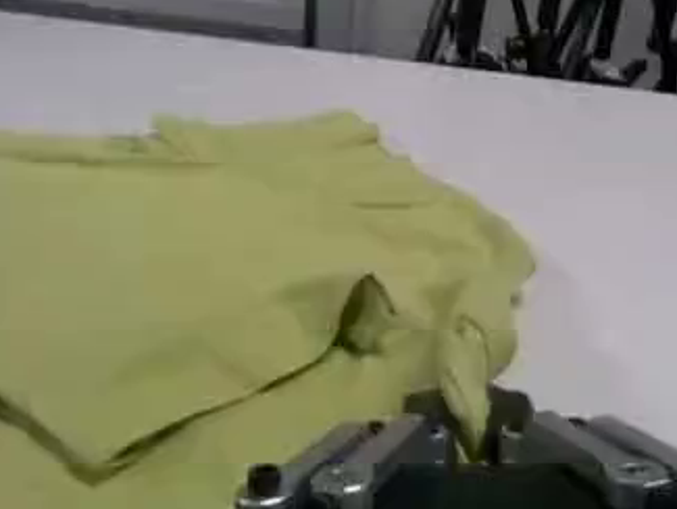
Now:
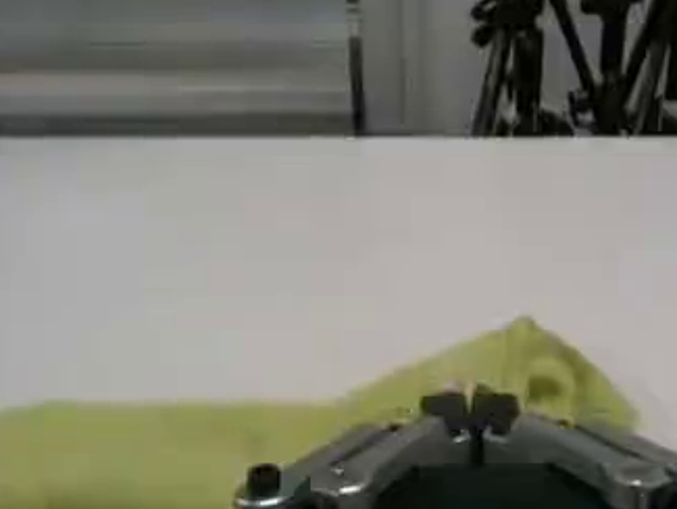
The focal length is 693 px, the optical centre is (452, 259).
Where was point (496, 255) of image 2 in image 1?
[425, 154]
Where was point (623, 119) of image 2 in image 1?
[554, 71]
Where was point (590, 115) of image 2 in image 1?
[523, 63]
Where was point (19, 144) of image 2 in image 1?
out of view
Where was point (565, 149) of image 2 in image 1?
[497, 83]
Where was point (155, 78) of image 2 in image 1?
out of view
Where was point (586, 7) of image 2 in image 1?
out of view
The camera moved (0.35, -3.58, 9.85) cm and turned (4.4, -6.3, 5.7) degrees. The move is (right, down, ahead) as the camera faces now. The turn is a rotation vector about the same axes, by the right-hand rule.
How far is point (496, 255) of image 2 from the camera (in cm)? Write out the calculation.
Match in image 1: (425, 154)
Lens distortion: small
Corrected for the turn = (425, 154) rotated by (-4.4, 6.3, -5.7) degrees = (494, 207)
Shift in y = 207 - 255 = -48 px
Pixels from centre = 207 - 259 = -52 px
Depth = (focal length * move down - pixels from centre * move ahead) / shift = (693 * (-3.58) - (-52) * 9.85) / (-48) = (-2480.94 - (-512.2)) / (-48) = -1968.74 / (-48) = 41.0 cm
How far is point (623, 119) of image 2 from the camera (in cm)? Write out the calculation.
Match in image 1: (554, 71)
Lens distortion: small
Corrected for the turn = (554, 71) rotated by (-4.4, 6.3, -5.7) degrees = (614, 111)
Shift in x = 614 - 623 = -9 px, too small to triangulate
Depth by eye ~ 118.7 cm
